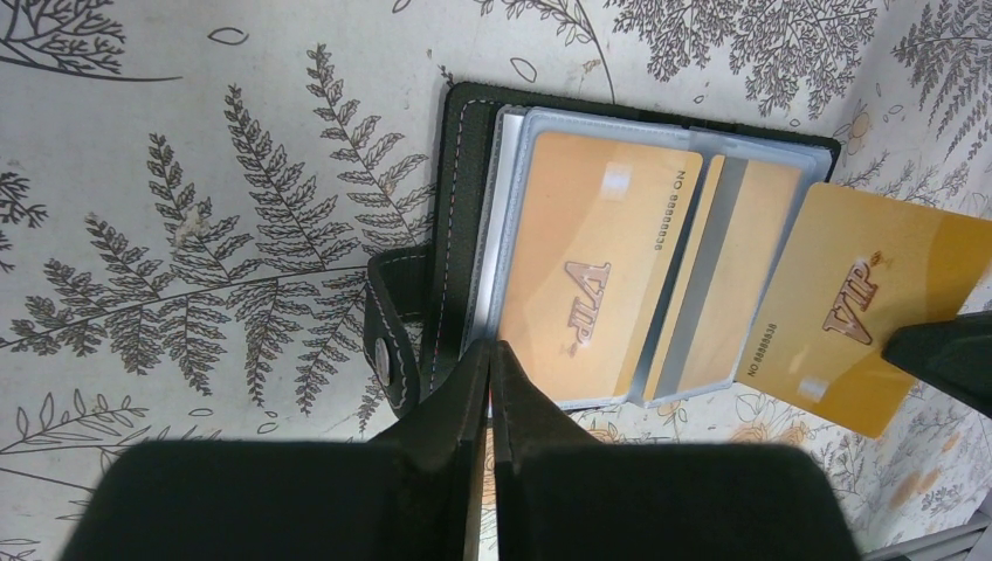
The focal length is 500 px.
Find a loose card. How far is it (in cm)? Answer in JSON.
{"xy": [866, 305], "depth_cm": 17.4}
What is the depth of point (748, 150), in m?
0.160
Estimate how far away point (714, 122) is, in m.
0.163
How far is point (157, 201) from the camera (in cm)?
10.4
